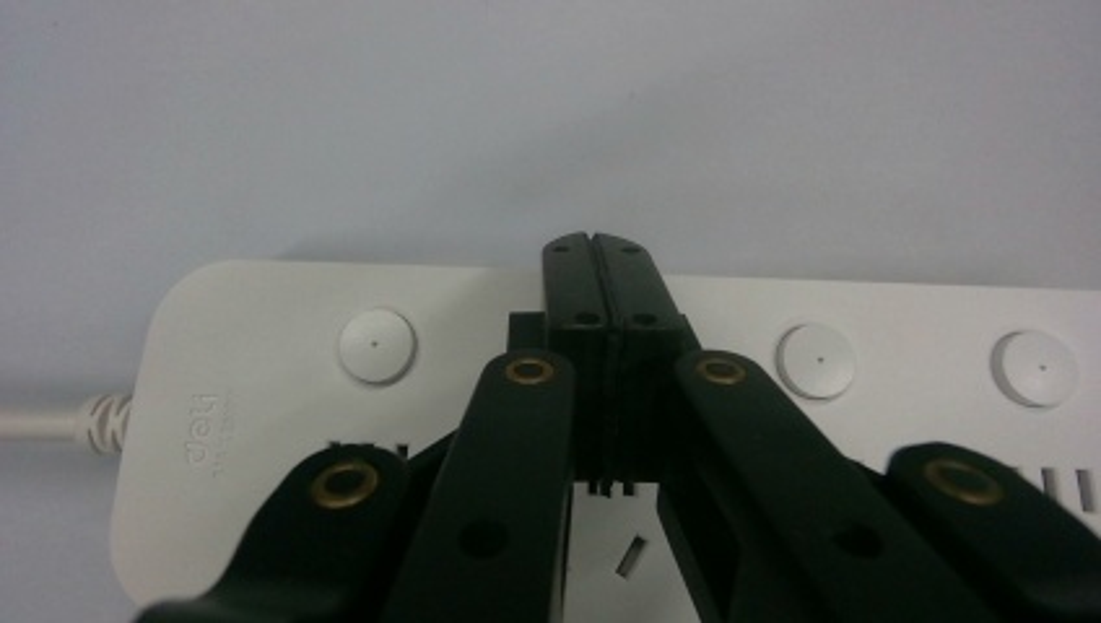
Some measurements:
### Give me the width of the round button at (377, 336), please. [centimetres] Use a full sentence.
The round button at (377, 336) measures 1.4 cm across.

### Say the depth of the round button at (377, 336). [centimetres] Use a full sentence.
The distance from the camera to the round button at (377, 336) is 10.9 cm.

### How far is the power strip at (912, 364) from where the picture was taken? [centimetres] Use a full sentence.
The picture puts the power strip at (912, 364) at a depth of 11.0 cm.

